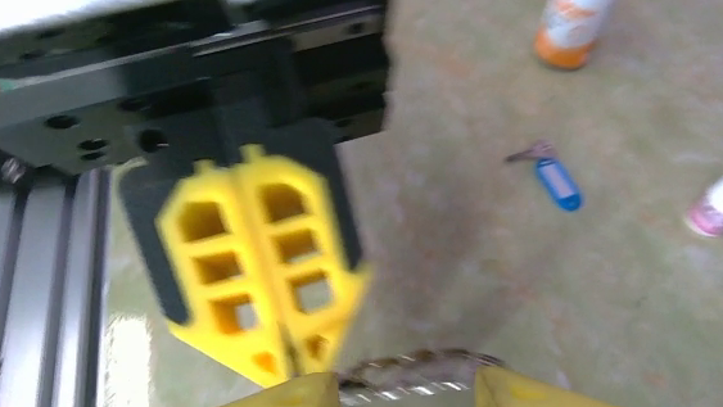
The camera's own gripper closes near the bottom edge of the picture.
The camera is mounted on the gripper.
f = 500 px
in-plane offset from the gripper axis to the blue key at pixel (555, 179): 11.9 cm right, 7.5 cm down
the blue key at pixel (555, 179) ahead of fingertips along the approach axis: 28.5 cm
